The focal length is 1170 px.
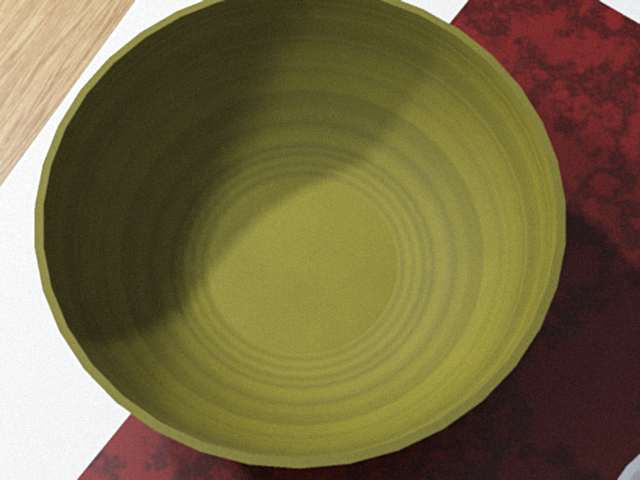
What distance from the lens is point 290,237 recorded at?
439 millimetres

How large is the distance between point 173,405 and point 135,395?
0.016 meters

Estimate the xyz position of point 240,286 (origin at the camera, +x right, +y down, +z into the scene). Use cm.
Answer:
(-2.9, 1.7, 43.1)

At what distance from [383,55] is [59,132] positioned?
0.402ft

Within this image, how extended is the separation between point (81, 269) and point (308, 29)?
0.400 feet

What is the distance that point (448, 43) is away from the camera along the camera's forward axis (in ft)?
1.366

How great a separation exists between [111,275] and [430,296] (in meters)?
0.115

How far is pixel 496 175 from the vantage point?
0.420 m

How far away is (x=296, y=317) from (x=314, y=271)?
0.019 m

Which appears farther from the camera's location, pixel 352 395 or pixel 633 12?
pixel 633 12

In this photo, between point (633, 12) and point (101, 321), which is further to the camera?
point (633, 12)

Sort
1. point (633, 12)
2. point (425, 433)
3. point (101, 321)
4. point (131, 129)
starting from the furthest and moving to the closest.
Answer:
point (633, 12) > point (131, 129) > point (101, 321) > point (425, 433)

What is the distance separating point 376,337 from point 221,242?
0.226 feet

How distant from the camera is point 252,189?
0.447 meters

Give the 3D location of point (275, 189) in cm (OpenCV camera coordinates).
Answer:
(-1.7, -1.9, 44.7)

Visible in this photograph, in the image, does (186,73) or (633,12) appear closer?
(186,73)

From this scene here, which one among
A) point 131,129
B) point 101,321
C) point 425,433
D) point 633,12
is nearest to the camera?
point 425,433

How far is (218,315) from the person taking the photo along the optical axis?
0.427 metres

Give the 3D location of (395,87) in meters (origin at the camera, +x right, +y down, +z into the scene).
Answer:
(0.028, -0.057, 0.439)

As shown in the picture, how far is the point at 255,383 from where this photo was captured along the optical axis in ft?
1.357

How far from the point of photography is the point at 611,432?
0.413 metres

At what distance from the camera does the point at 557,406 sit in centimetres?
41.7

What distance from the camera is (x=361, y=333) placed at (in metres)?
0.424
